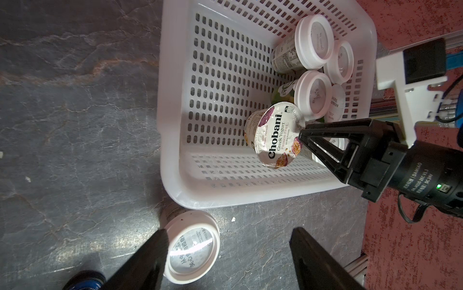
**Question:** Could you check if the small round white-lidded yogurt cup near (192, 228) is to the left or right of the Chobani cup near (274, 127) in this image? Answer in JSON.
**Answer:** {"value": "left"}

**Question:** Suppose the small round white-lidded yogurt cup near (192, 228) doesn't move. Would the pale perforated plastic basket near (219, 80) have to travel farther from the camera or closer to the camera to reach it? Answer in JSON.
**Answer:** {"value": "closer"}

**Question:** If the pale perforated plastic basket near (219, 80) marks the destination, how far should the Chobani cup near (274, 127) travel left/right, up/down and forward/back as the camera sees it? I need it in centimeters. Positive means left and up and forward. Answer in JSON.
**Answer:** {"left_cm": 8.0, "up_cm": 6.9, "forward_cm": 1.3}

